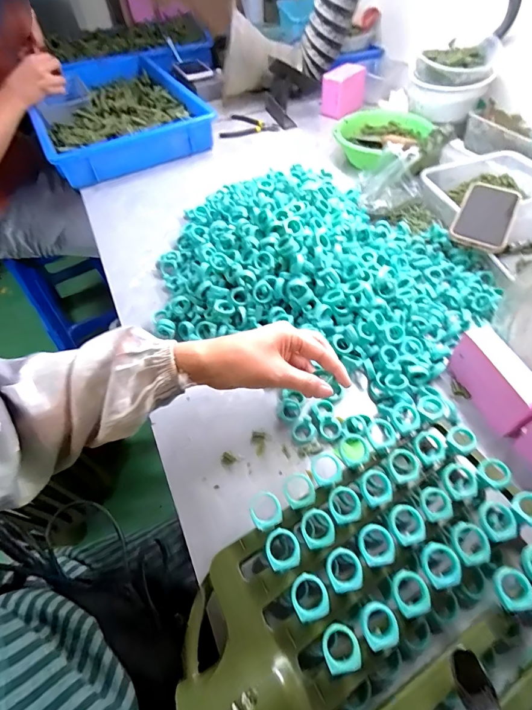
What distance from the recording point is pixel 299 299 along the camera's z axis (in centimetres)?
49.2

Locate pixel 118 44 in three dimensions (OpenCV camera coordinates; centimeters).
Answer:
(-48.3, -101.5, 118.2)

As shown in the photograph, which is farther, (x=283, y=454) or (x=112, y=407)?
(x=283, y=454)

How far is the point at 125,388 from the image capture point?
12.43 inches

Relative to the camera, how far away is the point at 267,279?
49.3 cm

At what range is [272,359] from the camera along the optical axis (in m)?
0.34

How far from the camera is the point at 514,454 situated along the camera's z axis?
397 millimetres

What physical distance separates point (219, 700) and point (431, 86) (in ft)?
3.32

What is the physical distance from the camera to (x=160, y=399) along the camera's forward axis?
1.120 ft

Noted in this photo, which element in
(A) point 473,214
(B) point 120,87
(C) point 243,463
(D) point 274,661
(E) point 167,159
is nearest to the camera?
(D) point 274,661

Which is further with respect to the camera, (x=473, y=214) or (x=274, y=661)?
(x=473, y=214)

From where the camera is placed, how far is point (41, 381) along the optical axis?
0.31 meters

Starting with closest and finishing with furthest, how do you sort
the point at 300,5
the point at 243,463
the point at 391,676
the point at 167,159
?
the point at 391,676 → the point at 243,463 → the point at 167,159 → the point at 300,5

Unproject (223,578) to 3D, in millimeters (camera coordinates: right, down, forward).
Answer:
(-35, 185, 299)

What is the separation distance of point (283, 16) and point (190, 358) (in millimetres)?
1441

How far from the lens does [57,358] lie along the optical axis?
32.7 cm

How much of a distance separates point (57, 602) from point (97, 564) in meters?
0.12

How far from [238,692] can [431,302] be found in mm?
476

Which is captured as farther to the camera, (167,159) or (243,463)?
(167,159)

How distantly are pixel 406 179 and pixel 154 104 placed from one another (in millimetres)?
734

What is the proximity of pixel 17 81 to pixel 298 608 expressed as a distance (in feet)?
3.87

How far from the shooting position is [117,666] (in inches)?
12.20

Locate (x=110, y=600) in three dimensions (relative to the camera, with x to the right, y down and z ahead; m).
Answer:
(-0.156, 0.246, 0.362)
